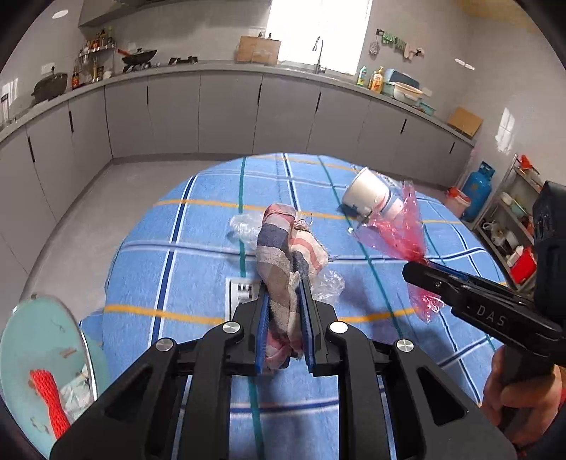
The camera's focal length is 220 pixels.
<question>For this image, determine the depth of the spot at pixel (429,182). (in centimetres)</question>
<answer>206.1 cm</answer>
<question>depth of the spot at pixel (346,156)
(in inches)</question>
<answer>68.7 in</answer>
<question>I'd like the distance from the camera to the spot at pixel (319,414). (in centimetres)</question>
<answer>12.3 cm</answer>
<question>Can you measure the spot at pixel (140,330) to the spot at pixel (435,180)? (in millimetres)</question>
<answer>2775 mm</answer>
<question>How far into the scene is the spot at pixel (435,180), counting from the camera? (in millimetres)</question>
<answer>2048 mm</answer>
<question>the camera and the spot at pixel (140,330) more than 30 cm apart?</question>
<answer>no</answer>
